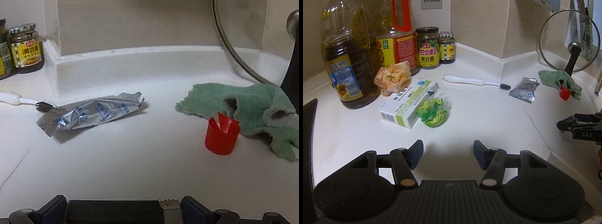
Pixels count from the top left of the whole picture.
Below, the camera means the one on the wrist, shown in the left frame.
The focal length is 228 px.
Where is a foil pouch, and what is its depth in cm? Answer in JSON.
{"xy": [91, 116], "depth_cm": 25.1}
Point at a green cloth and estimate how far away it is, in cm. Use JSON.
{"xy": [261, 115], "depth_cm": 24.6}
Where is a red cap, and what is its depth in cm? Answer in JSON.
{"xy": [221, 137], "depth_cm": 21.1}
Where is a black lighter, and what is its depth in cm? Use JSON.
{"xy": [118, 216], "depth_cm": 14.9}
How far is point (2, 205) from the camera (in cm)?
16.5
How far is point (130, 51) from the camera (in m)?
0.329
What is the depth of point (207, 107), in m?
0.286
